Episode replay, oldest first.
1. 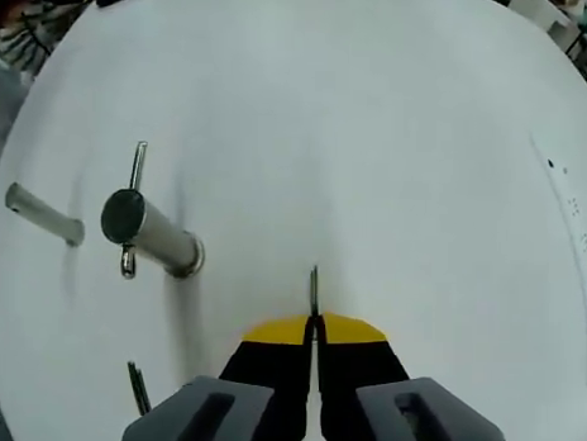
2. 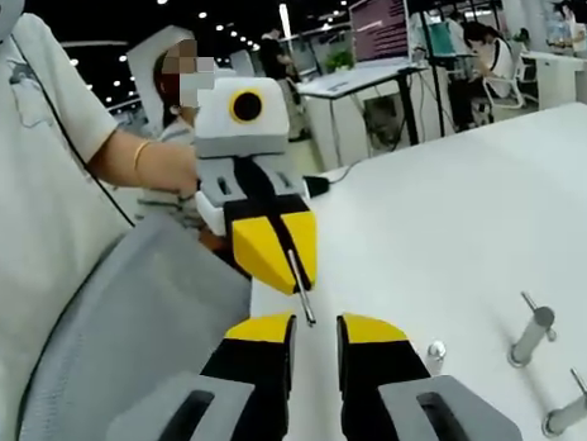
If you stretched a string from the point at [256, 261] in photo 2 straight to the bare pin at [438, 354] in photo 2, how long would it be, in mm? 128 mm.
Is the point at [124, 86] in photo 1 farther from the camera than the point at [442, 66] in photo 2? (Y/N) N.
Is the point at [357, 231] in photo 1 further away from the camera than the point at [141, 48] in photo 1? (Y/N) N.
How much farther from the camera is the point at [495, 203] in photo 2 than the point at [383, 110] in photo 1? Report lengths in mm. 134 mm.
